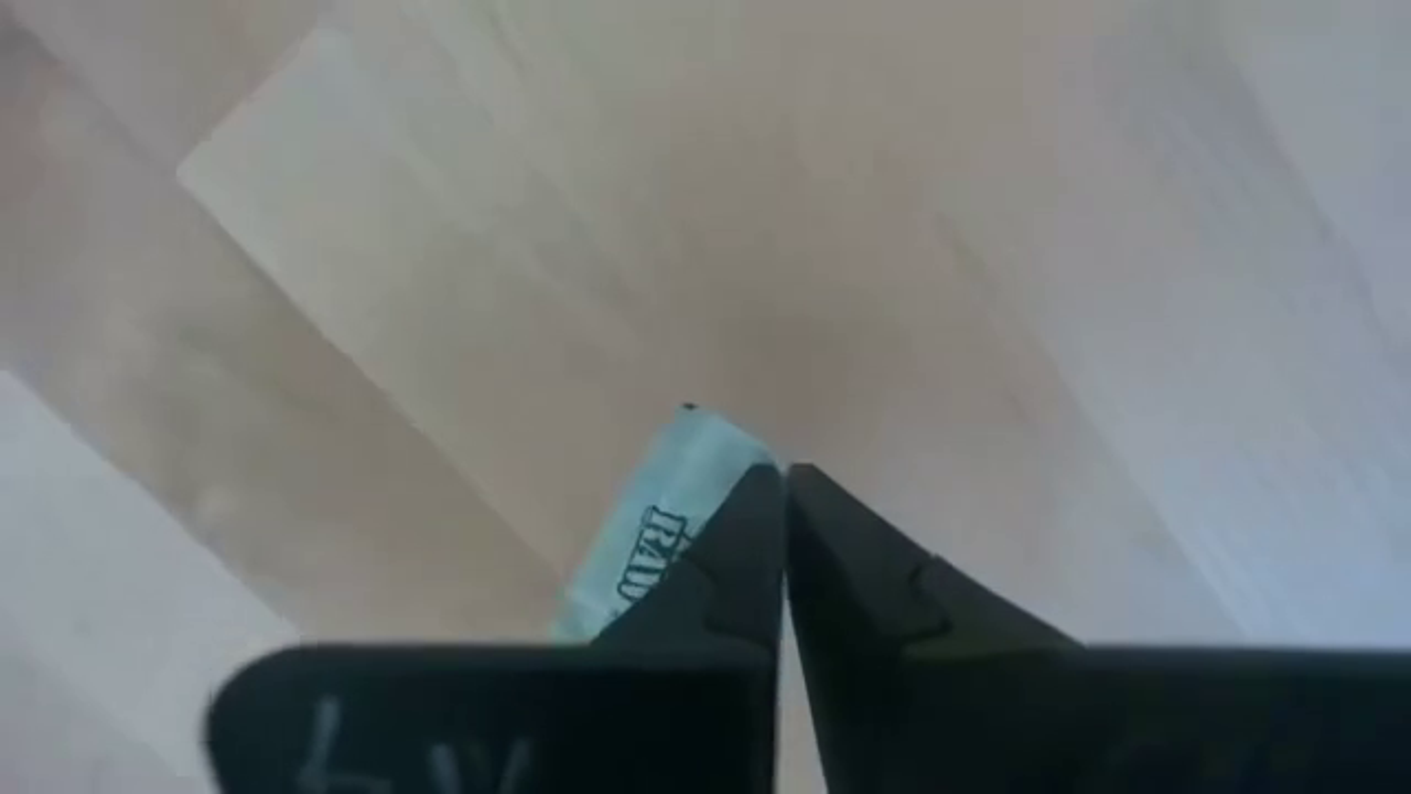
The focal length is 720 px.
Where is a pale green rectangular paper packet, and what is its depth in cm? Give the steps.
Pixel: (702, 453)
Edges: (565, 600), (736, 428)
Span in the image = √((736 - 565)² + (600 - 428)²) = 243 px
Physical span ≈ 4.7 cm
Distance = focal length × physical span / span in the image = 720 × 4.7 / 243 = 13.9 cm
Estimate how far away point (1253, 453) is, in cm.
12.8
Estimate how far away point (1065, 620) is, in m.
0.14
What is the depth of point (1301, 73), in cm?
11.1
